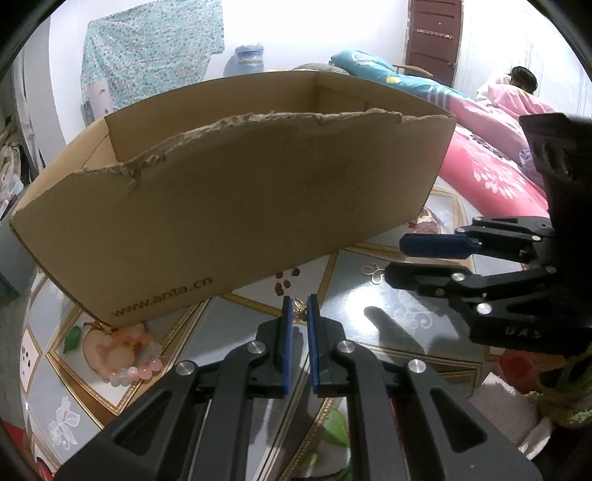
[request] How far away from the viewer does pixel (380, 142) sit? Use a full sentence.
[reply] The z-distance from the camera to pixel (380, 142) is 112 millimeters.
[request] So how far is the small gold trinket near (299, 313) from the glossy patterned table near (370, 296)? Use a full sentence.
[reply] A string stretched from the small gold trinket near (299, 313) to the glossy patterned table near (370, 296) would measure 52 millimeters.
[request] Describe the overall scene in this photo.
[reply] A brown cardboard box sits on a shiny, patterned tabletop, with black gripper jaws reaching in from the bottom and another black gripper at the right. Behind the table is a room with white walls, a pale blue patterned cloth hanging up, a brown door and colorful pink and blue bedding.
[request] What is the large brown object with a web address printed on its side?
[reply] It is a cardboard box.
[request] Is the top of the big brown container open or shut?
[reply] Open at the top.
